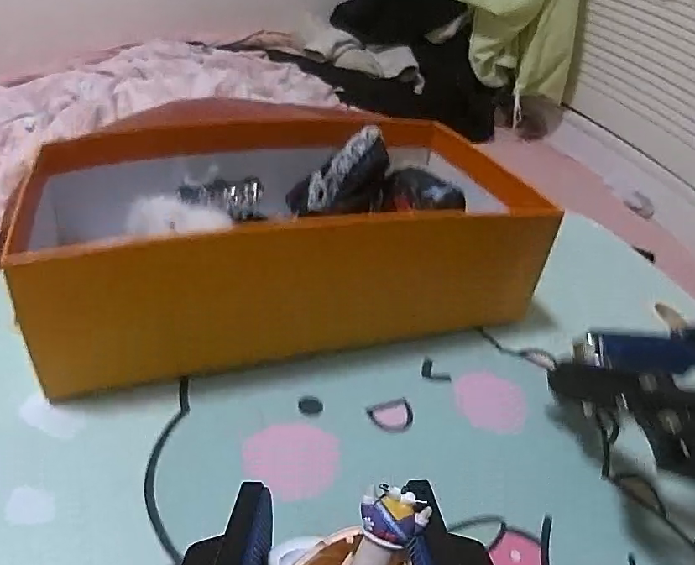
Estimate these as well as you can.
(1) I need the actual distance from the pink quilt at pixel (17, 130) to the mint-green counter at pixel (84, 466), not the on-screen one. Give it in cm. Tell me briefly.
Solution: roughly 59.3 cm
(2) Answer this for the image: the point at (328, 430) closer to the camera than the pink quilt at pixel (17, 130)? True or false?
Solution: true
(3) Next, the distance between the point at (667, 86) and the orange box at pixel (285, 298). Give it in cm. Tell me briefly.
Solution: They're about 99.1 cm apart.
(4) What's the range from the camera to the orange box at pixel (285, 298)? Give it in cm. Tell me briefly.
Solution: 19.5 cm, roughly.
(5) checking depth order, the point at (641, 230) or the mint-green counter at pixel (84, 466) nearer the camera? Tell me briefly.
Solution: Closer: the mint-green counter at pixel (84, 466)
